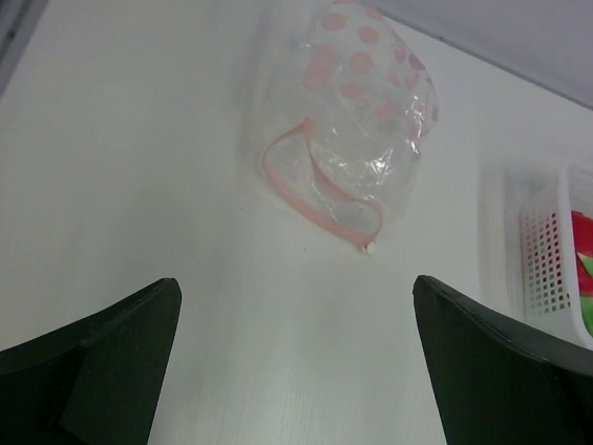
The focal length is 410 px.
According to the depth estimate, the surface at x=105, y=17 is 49.7 centimeters from the camera.
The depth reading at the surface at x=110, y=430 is 9.4 centimeters.
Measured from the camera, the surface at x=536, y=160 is 69.2 centimeters away.
